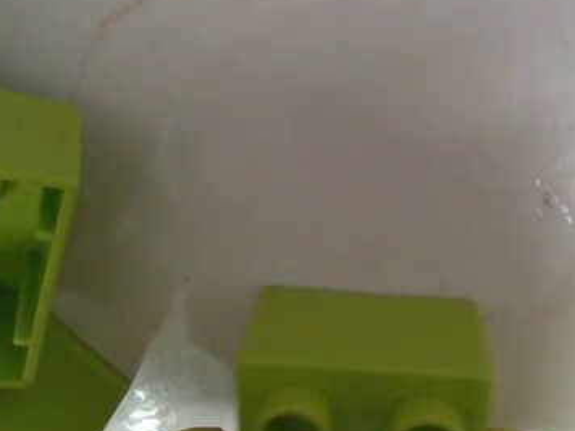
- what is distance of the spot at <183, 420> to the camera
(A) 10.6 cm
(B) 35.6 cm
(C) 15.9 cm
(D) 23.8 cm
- (A) 10.6 cm
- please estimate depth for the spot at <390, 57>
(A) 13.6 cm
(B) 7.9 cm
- (B) 7.9 cm
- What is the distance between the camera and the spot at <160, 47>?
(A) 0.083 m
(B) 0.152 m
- (A) 0.083 m
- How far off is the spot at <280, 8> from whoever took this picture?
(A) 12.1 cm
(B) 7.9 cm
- (B) 7.9 cm
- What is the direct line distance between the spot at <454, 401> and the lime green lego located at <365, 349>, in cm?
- 1.2 cm.
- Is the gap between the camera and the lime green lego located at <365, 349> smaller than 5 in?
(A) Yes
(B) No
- (A) Yes
